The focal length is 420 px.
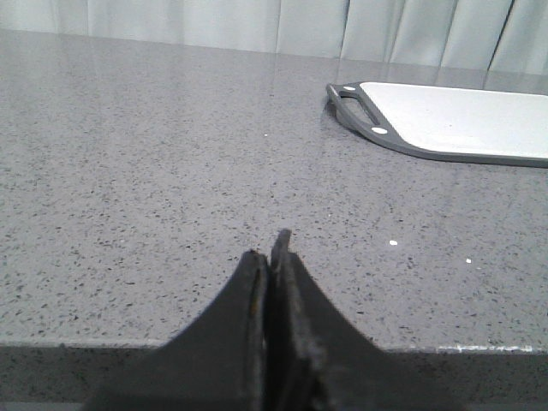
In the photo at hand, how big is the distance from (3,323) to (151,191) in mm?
124

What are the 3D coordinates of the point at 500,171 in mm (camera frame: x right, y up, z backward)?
(197, 13, -370)

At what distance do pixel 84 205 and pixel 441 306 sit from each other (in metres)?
0.214

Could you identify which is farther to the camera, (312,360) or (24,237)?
(24,237)

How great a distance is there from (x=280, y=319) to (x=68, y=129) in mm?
335

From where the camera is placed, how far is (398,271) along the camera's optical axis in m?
0.234

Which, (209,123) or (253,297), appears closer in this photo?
(253,297)

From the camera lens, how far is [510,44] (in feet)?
2.507

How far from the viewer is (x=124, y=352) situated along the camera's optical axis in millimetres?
175

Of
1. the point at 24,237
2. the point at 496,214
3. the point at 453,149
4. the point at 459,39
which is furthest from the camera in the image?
the point at 459,39

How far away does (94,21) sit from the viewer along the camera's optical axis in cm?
70.3

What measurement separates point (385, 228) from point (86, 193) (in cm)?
19.6

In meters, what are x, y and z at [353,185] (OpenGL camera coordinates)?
(0.060, 0.001, -0.321)

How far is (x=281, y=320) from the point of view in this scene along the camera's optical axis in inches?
3.49

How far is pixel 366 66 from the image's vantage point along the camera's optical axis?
0.716m

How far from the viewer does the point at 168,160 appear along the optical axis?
1.076 ft

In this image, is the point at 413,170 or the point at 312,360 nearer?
the point at 312,360

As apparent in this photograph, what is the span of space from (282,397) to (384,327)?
0.135 metres

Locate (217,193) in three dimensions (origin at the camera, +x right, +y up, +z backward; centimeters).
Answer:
(-3.9, -0.5, -29.0)

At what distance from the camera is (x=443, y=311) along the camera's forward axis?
0.210m

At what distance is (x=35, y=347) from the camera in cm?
17.1

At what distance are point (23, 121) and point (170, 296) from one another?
0.263 meters

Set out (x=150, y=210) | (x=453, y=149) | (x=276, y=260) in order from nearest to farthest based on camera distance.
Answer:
1. (x=276, y=260)
2. (x=150, y=210)
3. (x=453, y=149)
